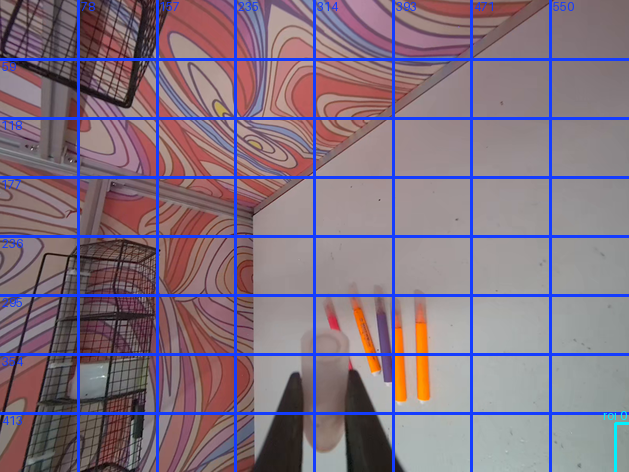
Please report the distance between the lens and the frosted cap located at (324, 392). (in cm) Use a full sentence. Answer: The frosted cap located at (324, 392) lies at roughly 8.0 cm from the camera.
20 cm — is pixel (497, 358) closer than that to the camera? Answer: No
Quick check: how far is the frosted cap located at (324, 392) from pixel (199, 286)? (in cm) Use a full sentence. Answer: The estimated distance from pixel (199, 286) to the frosted cap located at (324, 392) is 70.3 cm.
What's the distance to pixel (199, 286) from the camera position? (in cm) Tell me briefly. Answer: The distance from the camera to pixel (199, 286) is 70.8 cm.
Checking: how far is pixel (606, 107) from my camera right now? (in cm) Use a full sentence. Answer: Relative to the camera, pixel (606, 107) sits at a depth of 27.8 cm.
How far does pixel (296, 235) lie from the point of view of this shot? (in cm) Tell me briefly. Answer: The camera depth at pixel (296, 235) is 64.3 cm.
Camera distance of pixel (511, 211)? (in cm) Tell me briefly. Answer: The distance between the lens and pixel (511, 211) is 32.5 cm.
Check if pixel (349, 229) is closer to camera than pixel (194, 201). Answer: Yes
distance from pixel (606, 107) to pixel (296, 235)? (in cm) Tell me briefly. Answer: The distance separating pixel (606, 107) and pixel (296, 235) is roughly 52.9 cm.
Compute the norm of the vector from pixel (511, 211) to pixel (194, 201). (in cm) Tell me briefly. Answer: The estimated distance from pixel (194, 201) to pixel (511, 211) is 71.9 cm.
